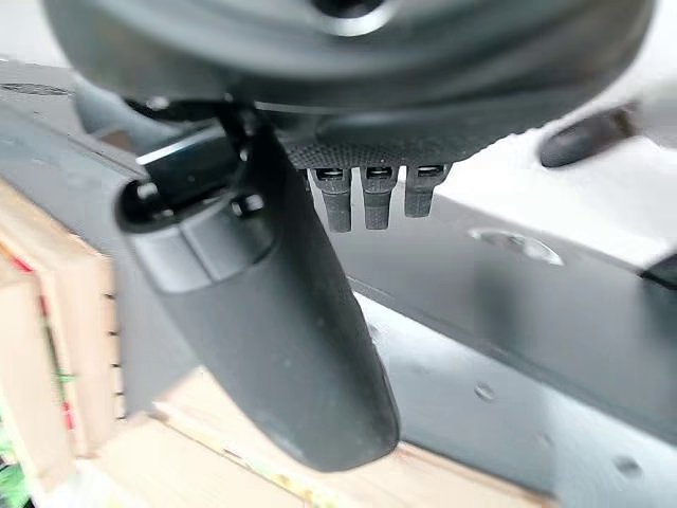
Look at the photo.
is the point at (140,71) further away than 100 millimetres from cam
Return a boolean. False
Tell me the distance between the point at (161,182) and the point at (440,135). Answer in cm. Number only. 5.4
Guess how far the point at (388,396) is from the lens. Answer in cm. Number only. 10.0
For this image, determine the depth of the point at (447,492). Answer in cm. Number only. 26.4
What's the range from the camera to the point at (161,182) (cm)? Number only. 5.6
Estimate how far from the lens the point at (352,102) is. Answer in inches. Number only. 2.1
